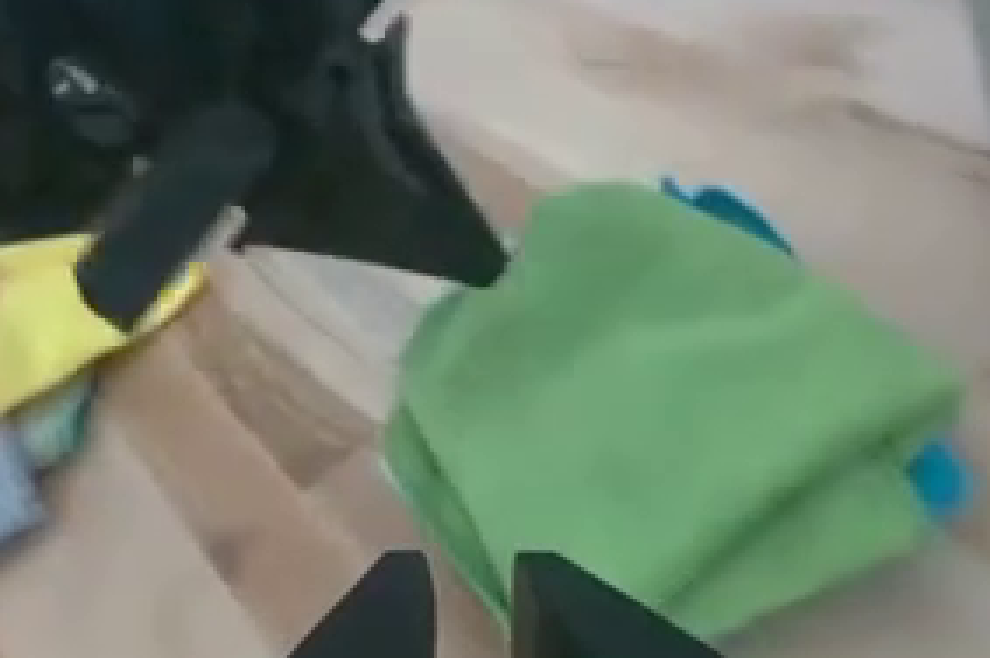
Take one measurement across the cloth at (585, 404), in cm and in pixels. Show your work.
Physical size ≈ 15.5 cm
Edges: (404, 365), (900, 472)
Size in the image = √((900 - 404)² + (472 - 365)²) = 507 px
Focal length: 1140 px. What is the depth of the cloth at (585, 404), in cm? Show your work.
Distance = focal length · physical size / size in the image = 1140 · 15.5 / 507 = 34.9 cm
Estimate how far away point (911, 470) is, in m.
0.316
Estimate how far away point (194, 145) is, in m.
0.263
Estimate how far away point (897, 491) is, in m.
0.309
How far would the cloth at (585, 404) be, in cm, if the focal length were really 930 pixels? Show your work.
Distance = focal length · physical size / size in the image = 930 · 15.5 / 507 = 28.4 cm
